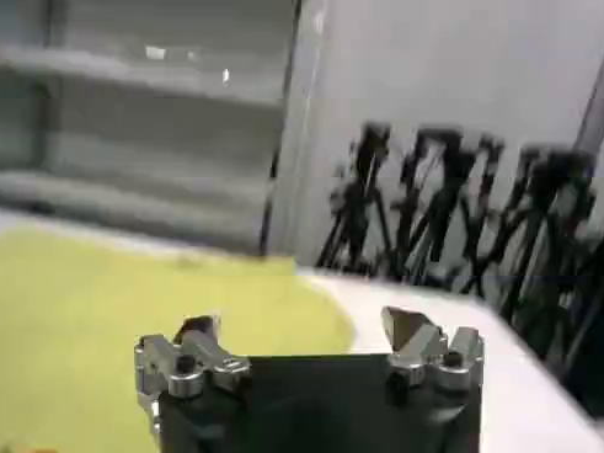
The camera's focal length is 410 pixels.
Of the point at (26,325) and the point at (576,99), the one farther from the camera is the point at (576,99).
The segment joining the point at (364,346) and the point at (233,176) has a length of 4 ft.
A string stretched from the point at (235,21) to the point at (80,106) would measure 2 ft.
Measured from the camera, the point at (233,176) is 5 ft away.
The distance of the point at (26,325) from the point at (393,52) is about 5 ft.
In this image, the depth of the point at (235,21) is roughly 5 ft.
